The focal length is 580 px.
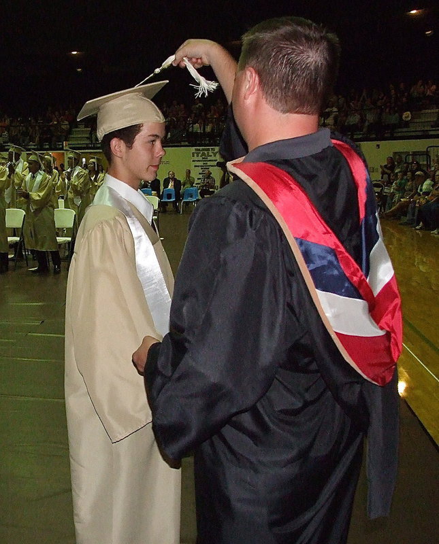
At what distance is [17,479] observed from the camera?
259 centimetres

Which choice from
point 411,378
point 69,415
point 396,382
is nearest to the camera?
point 396,382

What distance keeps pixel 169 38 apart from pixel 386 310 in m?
16.8

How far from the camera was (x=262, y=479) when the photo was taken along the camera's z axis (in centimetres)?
109

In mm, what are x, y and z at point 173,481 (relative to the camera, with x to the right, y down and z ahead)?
(-149, 676, 1862)

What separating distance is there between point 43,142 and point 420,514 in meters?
22.3

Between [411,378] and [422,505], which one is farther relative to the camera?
[411,378]

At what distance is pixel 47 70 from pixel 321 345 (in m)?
24.6

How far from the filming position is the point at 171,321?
1.03 metres

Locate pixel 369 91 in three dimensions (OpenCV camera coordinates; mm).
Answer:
(5174, -6216, 19906)

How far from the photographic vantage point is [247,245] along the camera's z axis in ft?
3.14

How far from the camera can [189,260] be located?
100 centimetres

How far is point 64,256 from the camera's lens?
9.87 meters

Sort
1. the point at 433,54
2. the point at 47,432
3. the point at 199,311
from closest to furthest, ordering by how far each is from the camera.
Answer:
the point at 199,311
the point at 47,432
the point at 433,54

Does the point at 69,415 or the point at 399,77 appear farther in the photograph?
the point at 399,77

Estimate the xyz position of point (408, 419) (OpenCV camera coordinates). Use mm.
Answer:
(1036, 807, 3168)

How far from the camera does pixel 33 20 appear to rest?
1406cm

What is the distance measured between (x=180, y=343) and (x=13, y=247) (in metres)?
10.2

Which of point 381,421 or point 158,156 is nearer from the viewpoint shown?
point 381,421

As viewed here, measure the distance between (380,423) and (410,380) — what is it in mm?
2808

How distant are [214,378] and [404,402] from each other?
2727 millimetres

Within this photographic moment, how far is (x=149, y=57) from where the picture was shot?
20125mm

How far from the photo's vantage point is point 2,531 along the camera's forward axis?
2221mm
